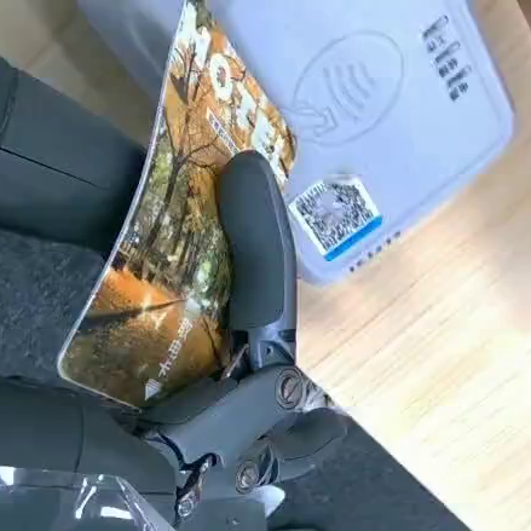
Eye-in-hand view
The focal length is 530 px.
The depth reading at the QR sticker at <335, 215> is 16.1 cm.
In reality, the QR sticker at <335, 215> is 2.2 cm wide.
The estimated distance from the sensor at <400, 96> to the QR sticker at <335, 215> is 3.8 cm.
